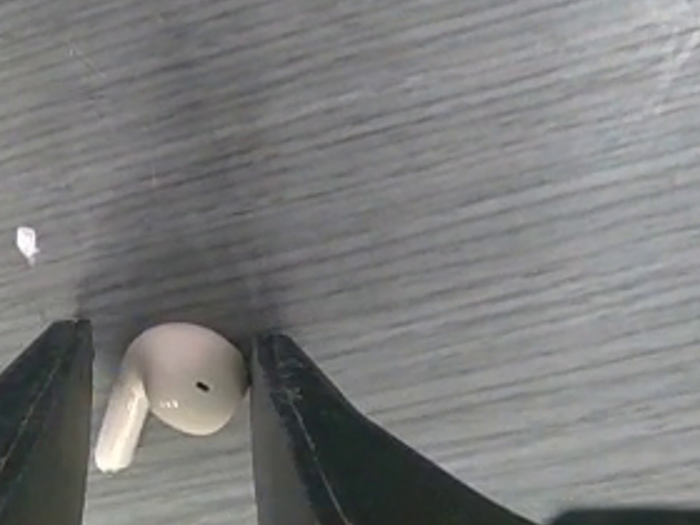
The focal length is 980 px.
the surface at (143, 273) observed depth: 15 centimeters
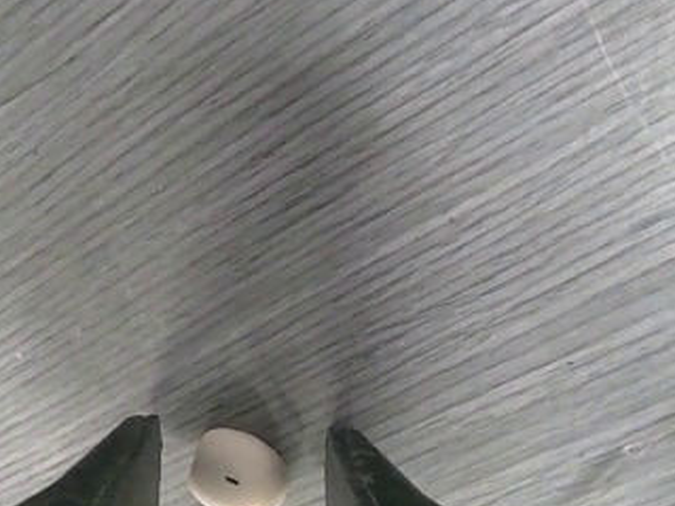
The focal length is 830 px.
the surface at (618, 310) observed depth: 14 centimeters
